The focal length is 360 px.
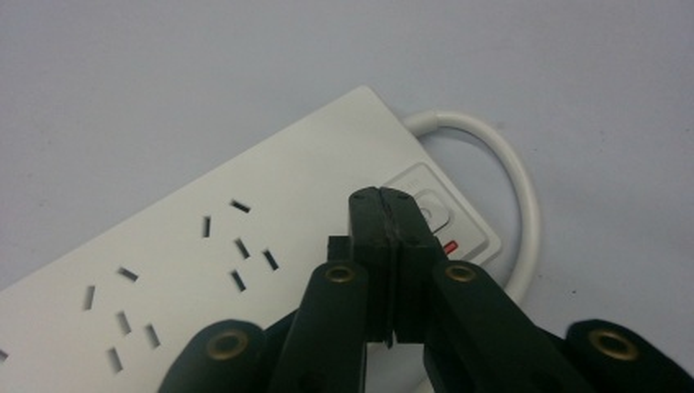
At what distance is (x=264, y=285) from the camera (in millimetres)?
120

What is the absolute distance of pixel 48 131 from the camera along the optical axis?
0.175 m

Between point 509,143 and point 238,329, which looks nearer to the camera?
point 238,329

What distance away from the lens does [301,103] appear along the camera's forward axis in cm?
17.7

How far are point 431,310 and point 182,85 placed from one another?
6.72 inches

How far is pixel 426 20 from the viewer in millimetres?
195

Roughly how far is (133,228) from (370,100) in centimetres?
10.3

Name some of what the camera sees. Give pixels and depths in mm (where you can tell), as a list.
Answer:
- rocker switch [431, 210]
- sockets [241, 246]: 125 mm

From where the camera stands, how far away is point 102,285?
121 millimetres

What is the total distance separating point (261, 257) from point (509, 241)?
10.1 centimetres

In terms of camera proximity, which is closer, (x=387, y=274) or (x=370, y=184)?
(x=387, y=274)

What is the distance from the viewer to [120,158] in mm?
169

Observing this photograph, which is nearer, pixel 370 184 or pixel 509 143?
pixel 370 184

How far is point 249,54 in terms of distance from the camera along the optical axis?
7.47 inches

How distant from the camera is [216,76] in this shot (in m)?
0.185

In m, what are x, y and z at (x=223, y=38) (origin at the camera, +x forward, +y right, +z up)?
(0.195, -0.067, 0.087)

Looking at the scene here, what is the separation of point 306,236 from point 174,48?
0.465 ft

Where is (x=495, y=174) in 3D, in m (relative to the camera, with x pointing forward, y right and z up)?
(0.159, 0.067, 0.010)
